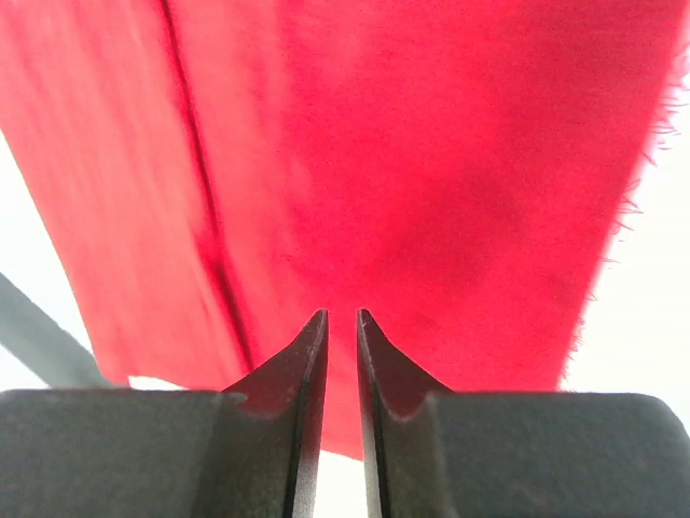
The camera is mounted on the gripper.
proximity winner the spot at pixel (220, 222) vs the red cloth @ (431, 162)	red cloth @ (431, 162)
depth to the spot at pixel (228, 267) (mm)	202
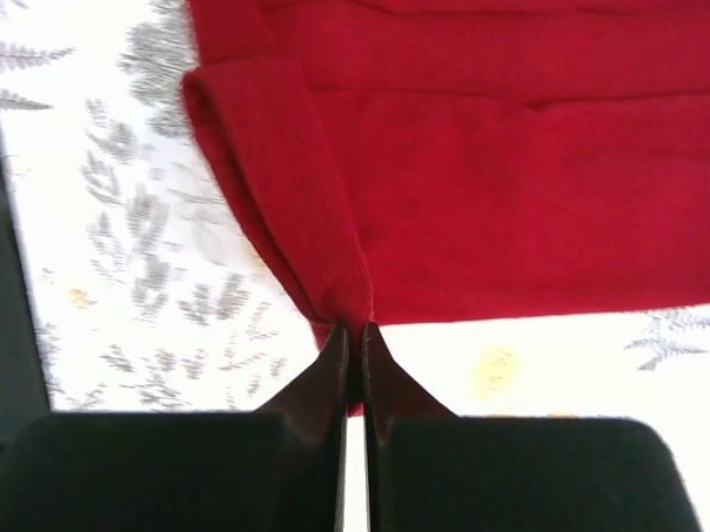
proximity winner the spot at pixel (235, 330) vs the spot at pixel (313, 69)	spot at pixel (313, 69)
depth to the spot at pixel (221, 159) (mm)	184
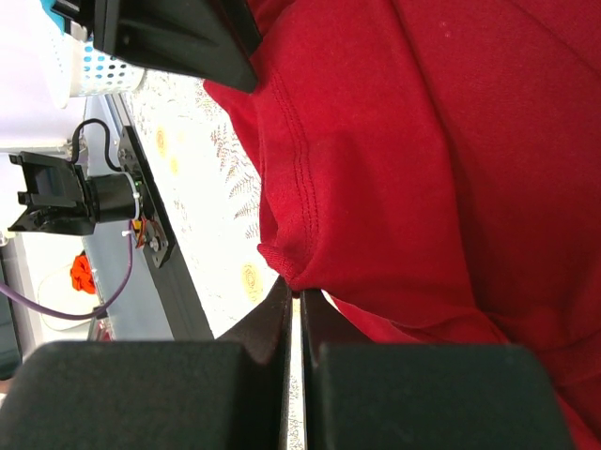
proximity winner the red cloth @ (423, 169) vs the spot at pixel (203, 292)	red cloth @ (423, 169)
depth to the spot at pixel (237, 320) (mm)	346
